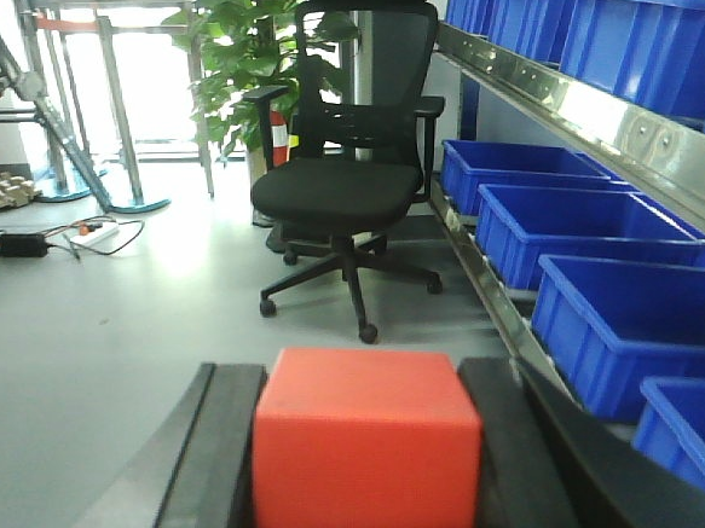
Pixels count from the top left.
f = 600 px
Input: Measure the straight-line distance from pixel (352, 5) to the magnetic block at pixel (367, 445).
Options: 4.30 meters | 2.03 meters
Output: 2.03 meters
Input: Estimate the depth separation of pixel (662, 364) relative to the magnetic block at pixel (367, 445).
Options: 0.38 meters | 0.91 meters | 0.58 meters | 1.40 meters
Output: 0.91 meters
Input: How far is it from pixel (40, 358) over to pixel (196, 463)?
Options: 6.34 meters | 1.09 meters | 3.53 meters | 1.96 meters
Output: 1.96 meters
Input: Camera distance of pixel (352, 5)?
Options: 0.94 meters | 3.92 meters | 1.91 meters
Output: 1.91 meters
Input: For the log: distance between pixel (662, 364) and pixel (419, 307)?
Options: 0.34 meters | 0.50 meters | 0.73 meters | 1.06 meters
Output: 1.06 meters
